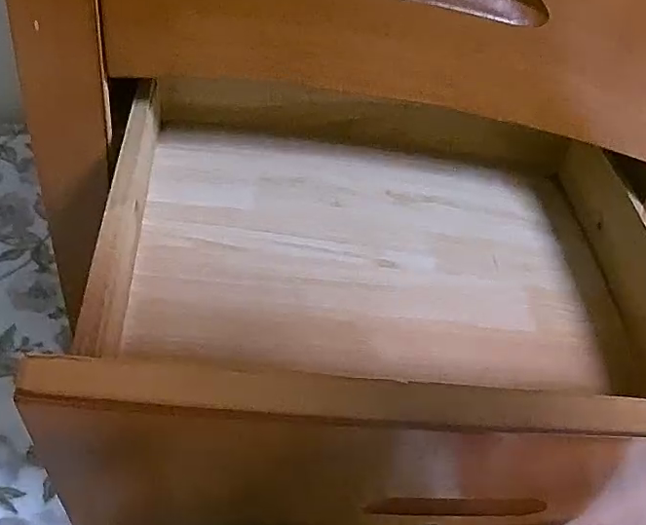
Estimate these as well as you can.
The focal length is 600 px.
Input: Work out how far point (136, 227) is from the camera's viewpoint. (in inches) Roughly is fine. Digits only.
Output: 13
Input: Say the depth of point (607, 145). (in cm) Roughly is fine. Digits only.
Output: 36
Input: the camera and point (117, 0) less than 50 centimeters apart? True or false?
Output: True.
